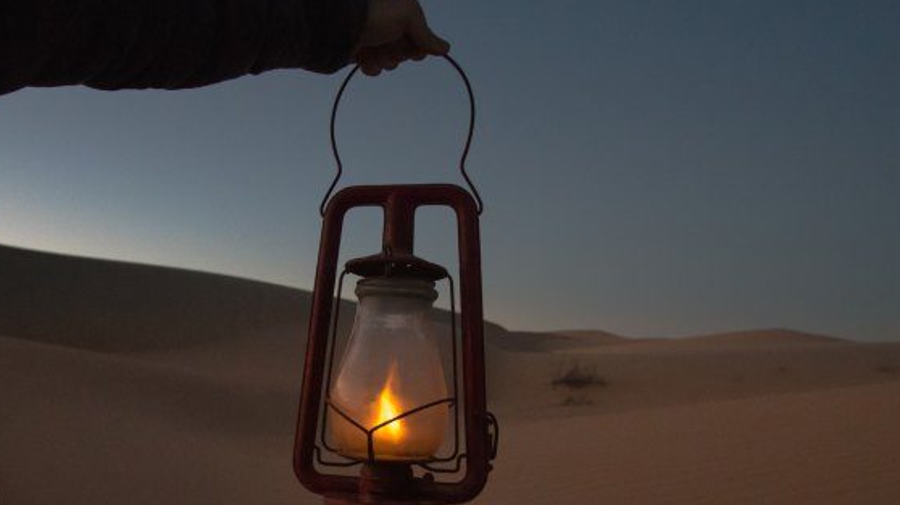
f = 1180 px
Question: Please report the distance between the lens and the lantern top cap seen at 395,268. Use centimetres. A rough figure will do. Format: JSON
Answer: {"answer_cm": 94}

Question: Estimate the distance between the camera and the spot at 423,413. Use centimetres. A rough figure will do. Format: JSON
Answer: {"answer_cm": 90}

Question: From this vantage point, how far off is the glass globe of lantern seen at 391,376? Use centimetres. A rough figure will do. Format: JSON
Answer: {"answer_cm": 91}

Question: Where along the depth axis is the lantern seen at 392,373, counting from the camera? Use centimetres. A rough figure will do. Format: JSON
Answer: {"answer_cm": 91}

